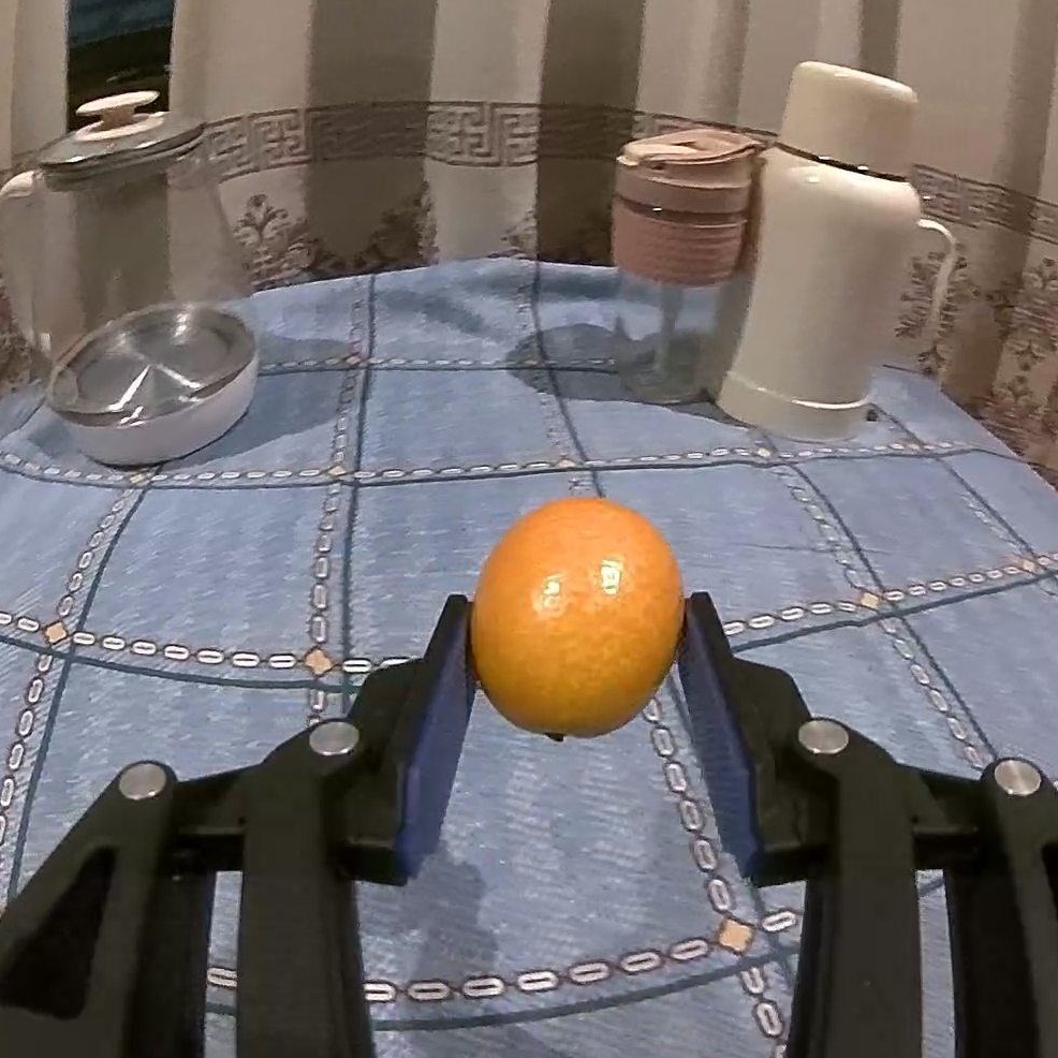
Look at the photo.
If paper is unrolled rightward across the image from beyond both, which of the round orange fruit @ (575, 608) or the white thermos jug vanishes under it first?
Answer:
The round orange fruit
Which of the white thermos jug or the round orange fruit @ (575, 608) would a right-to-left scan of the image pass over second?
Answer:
The round orange fruit
